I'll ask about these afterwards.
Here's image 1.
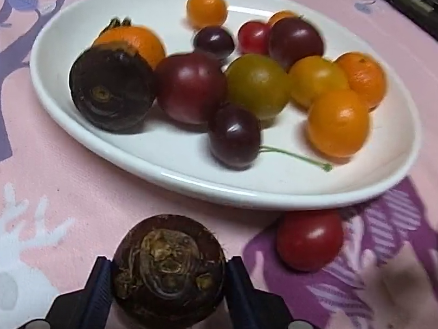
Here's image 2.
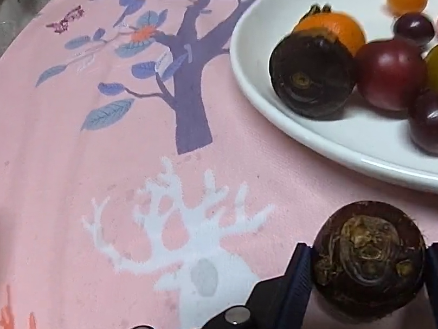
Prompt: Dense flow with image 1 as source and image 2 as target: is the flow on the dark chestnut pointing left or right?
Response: Right

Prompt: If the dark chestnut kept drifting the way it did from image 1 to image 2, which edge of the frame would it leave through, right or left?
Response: Right

